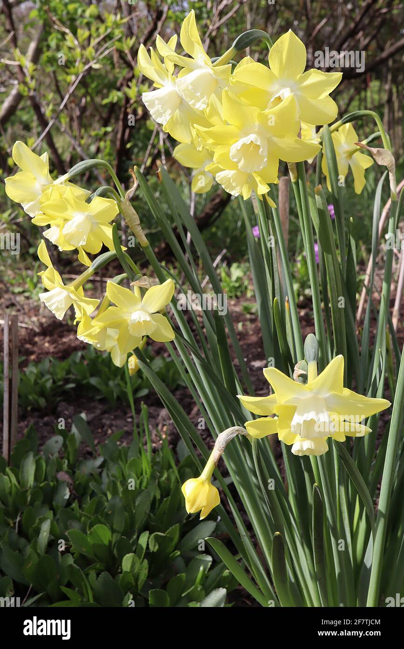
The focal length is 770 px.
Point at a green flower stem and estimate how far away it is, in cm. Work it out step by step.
Position in the image: (312, 265)
Edge pixels: (299, 162), (322, 367)
Apparent span = √((322 − 299)² + (367 − 162)²) = 206 px
Actual span ≈ 12.1 cm
Distance from the camera = focal length × actual span ÷ apparent span = 770 × 12.1 ÷ 206 = 45.2 cm
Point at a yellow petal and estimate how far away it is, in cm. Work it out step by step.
Position in the image: (355, 404)
Edge pixels: (325, 402), (388, 406)
Apparent span = √((388 − 325)² + (406 − 402)²) = 63 px
Actual span ≈ 3.1 cm
Distance from the camera = focal length × actual span ÷ apparent span = 770 × 3.1 ÷ 63 = 37.9 cm
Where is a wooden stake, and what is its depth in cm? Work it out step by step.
Position in the image: (14, 382)
Edge pixels: (9, 456), (14, 313)
Apparent span = √((14 − 9)² + (456 − 313)²) = 143 px
Actual span ≈ 12.5 cm
Distance from the camera = focal length × actual span ÷ apparent span = 770 × 12.5 ÷ 143 = 67.3 cm
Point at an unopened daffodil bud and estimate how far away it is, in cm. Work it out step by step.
Position in the image: (203, 483)
Edge pixels: (192, 513), (232, 426)
Apparent span = √((232 − 192)² + (513 − 426)²) = 96 px
Actual span ≈ 5.1 cm
Distance from the camera = focal length × actual span ÷ apparent span = 770 × 5.1 ÷ 96 = 40.9 cm
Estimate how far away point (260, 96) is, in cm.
37.4
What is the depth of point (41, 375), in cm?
93.1
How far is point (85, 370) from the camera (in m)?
0.941
